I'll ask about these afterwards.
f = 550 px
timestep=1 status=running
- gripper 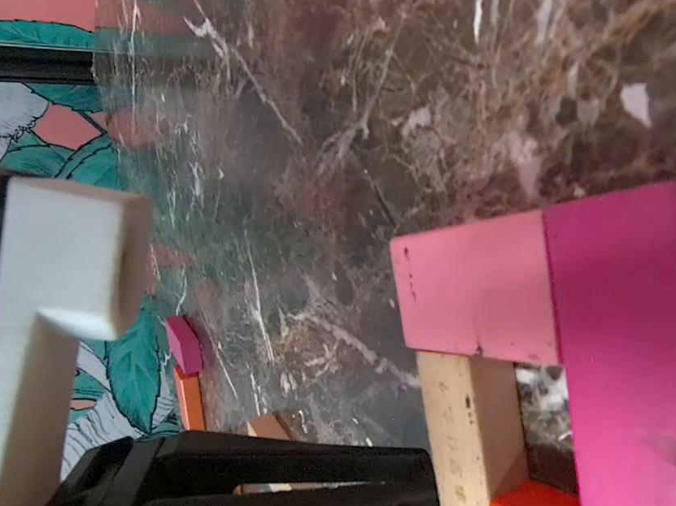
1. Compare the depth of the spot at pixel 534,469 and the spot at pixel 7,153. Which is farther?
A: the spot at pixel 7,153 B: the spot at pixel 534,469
A
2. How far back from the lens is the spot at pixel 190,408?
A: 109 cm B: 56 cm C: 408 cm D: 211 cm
B
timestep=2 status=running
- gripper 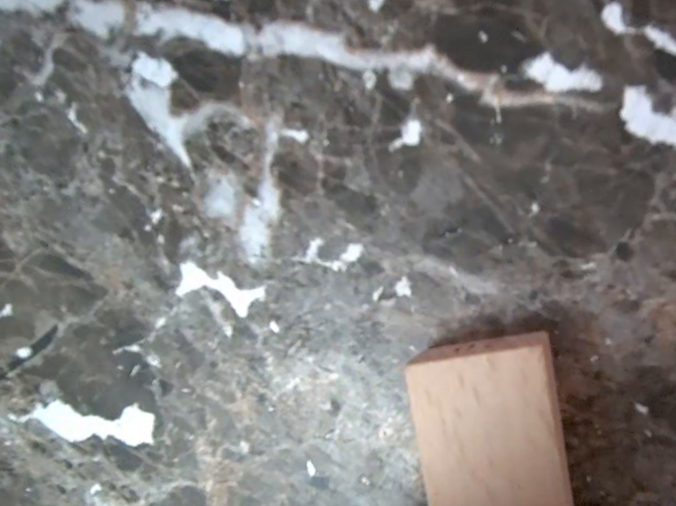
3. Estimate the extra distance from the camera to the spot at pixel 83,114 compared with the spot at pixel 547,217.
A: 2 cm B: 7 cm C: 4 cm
C
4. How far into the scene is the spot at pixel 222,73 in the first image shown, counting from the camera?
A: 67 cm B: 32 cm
B
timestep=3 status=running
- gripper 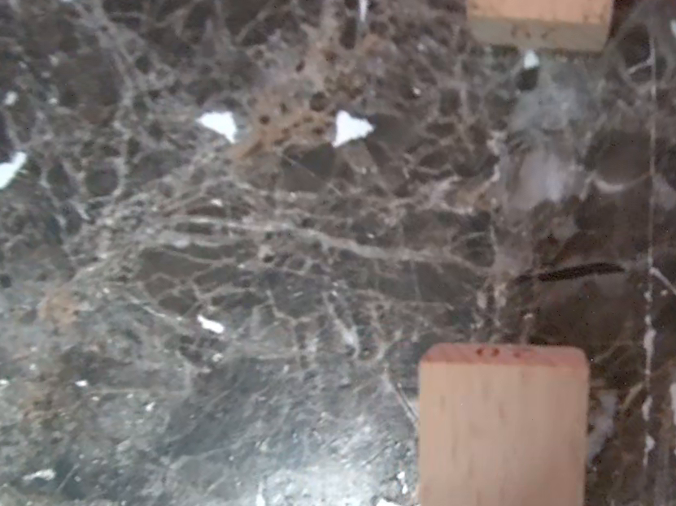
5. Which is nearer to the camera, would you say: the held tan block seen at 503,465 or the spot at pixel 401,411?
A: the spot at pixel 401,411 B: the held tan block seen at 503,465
B
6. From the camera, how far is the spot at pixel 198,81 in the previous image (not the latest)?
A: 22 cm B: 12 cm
B
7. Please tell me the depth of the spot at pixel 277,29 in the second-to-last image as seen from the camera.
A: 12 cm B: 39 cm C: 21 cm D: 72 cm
A
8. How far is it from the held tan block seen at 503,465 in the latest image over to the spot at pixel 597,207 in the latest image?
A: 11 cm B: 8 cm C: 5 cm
C
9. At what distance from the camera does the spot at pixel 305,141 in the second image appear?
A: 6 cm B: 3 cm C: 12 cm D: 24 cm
C
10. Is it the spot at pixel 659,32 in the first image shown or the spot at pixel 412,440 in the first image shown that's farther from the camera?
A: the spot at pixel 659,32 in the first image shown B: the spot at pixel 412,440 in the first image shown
B
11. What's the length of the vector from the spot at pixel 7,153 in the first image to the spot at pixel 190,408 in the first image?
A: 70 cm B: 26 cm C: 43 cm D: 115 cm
C
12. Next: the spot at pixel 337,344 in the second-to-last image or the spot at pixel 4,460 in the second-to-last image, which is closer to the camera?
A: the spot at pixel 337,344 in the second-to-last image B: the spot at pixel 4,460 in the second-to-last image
A
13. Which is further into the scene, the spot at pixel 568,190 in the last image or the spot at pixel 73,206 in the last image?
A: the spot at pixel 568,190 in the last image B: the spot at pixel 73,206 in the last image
B
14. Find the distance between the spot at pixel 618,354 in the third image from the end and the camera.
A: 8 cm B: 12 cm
A
